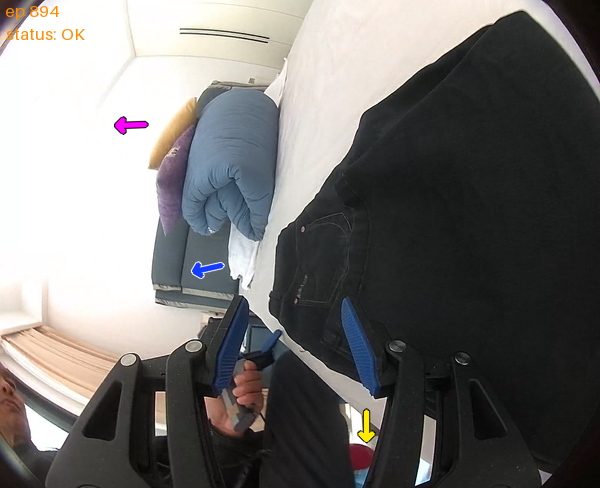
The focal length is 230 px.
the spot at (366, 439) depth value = 6.3 in
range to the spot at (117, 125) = 71.3 in
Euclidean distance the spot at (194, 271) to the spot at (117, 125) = 77.8 in
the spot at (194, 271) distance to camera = 68.0 in
